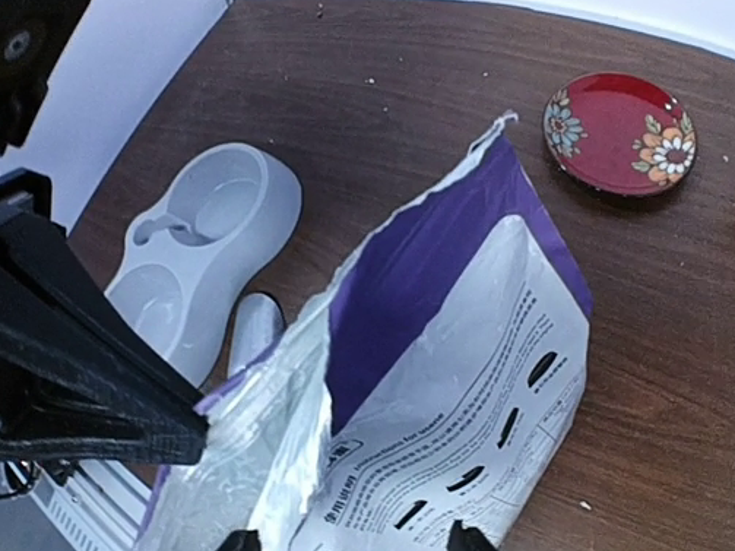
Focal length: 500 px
Q: The spot at pixel (686, 392) is how far from the camera?
A: Estimated at 13.5 inches.
Q: The spot at pixel (617, 67) is how far from the camera?
A: Estimated at 19.0 inches.
Q: The spot at pixel (482, 290) is how far from the camera?
A: Estimated at 6.2 inches.
Q: The spot at pixel (132, 234) is how far from the camera?
A: Estimated at 20.6 inches.
Q: The spot at pixel (690, 47) is how far from the camera?
A: Estimated at 18.3 inches.
Q: The spot at pixel (279, 513) is how far from the camera?
A: Estimated at 4.5 inches.
Q: How far back from the lens is the spot at pixel (187, 547)?
A: Approximately 4.4 inches.
Q: Please estimate how far the spot at pixel (617, 67) lies from the spot at pixel (690, 47).
A: It's about 4.4 inches.
